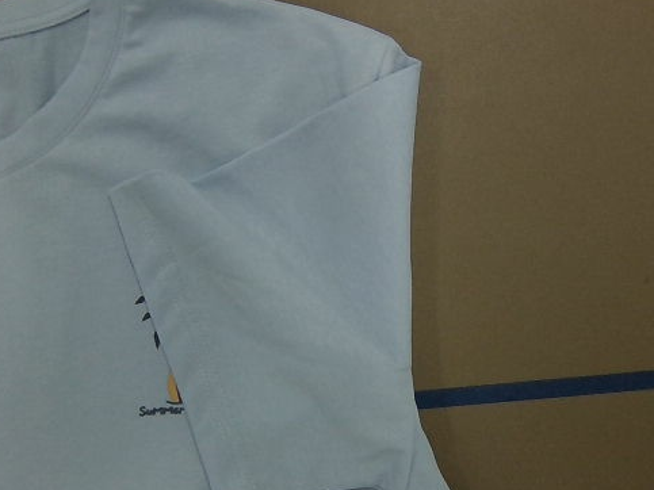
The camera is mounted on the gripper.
Depth to the spot at pixel (628, 264), please.
~32.6 cm.

Q: distance between the spot at pixel (628, 264) and the spot at pixel (115, 58)?
~29.4 cm.

If you measured straight from the spot at pixel (168, 437) to the spot at pixel (634, 12) with a ruler, what would you get?
~33.5 cm.

What's the distance between the spot at pixel (542, 163) and the spot at pixel (588, 160)?
~2.5 cm.

